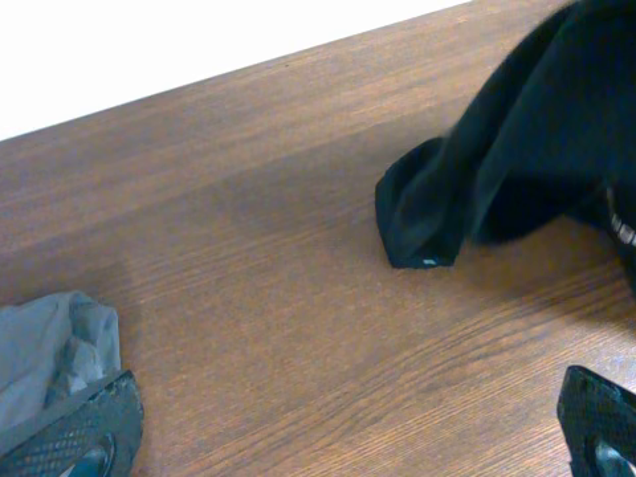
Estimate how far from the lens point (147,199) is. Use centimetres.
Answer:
44.8 centimetres
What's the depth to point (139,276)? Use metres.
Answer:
0.410 metres
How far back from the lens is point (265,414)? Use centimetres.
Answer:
34.7 centimetres
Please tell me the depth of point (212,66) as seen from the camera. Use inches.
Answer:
20.1 inches
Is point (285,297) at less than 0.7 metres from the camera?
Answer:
yes
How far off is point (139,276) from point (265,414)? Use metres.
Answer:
0.173 metres
